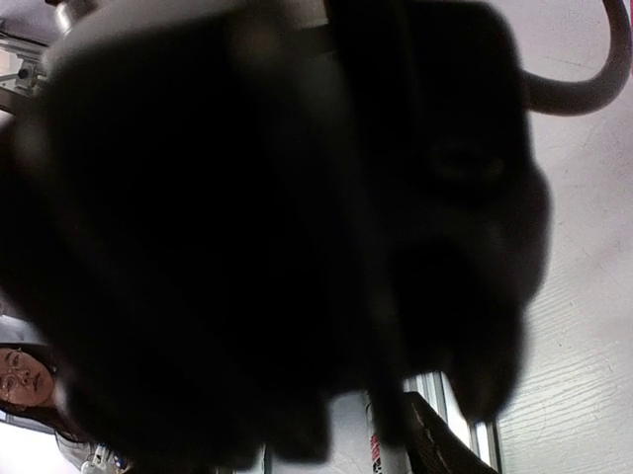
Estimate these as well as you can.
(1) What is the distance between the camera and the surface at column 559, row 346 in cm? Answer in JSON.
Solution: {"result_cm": 21.0}
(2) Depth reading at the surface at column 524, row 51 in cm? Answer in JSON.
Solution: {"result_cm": 28.3}
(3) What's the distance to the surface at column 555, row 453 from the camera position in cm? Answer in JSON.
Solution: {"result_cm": 17.9}
